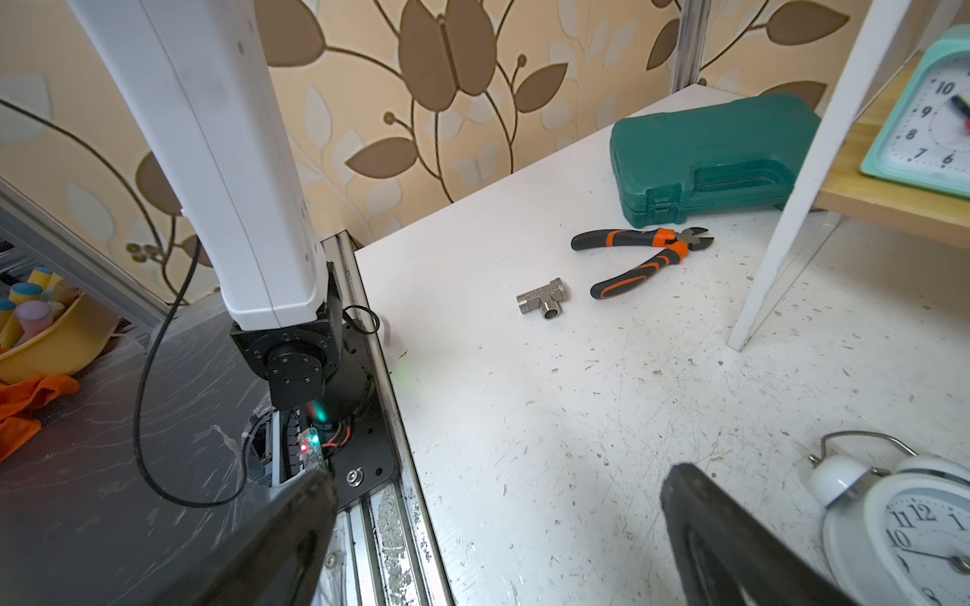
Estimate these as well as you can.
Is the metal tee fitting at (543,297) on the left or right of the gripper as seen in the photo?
right
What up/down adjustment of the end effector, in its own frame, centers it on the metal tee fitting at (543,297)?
Down by 7.9 cm.
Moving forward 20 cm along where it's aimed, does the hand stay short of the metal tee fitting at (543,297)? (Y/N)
Y.
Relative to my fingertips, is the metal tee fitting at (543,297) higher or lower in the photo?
Higher.
